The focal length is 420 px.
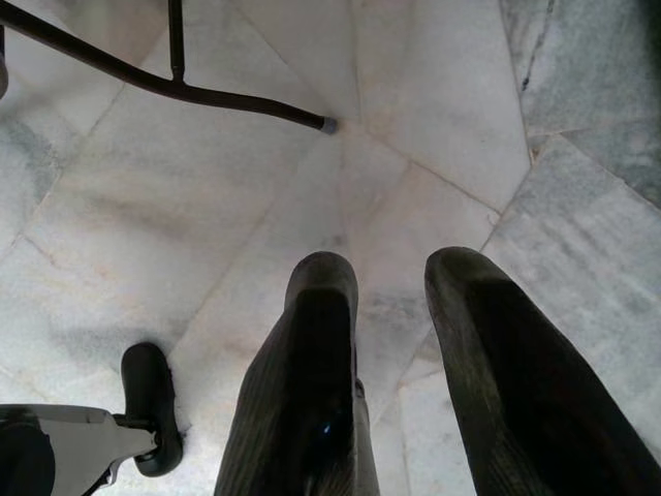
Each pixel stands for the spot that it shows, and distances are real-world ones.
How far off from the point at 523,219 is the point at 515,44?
0.29 metres

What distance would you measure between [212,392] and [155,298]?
169 millimetres

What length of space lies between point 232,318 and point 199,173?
9.26 inches

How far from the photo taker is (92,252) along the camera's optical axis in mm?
659

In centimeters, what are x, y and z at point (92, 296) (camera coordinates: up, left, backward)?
(-7.9, 37.2, -65.4)

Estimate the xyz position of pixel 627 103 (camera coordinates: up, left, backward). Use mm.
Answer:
(227, -476, -668)

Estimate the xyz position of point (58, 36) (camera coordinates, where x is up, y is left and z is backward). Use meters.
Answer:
(0.215, 0.279, -0.429)

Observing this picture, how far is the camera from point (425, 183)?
65.8cm

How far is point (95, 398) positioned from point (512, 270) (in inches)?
26.50

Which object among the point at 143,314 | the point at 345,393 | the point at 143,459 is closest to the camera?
the point at 345,393

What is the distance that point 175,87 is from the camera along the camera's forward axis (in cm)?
53.0

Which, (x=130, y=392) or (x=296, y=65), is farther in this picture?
(x=296, y=65)

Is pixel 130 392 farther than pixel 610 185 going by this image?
No

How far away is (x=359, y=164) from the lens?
2.169ft

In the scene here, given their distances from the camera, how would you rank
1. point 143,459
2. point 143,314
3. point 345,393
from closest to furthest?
point 345,393, point 143,459, point 143,314

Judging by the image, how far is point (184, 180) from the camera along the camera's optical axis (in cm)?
66.4

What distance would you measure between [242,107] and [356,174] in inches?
7.85

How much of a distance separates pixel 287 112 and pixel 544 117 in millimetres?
411

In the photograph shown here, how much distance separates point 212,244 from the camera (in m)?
0.65

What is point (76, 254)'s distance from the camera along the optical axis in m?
0.66

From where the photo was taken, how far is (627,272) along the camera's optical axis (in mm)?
649

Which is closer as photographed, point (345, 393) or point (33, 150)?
point (345, 393)

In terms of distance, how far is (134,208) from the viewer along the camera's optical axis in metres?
0.66
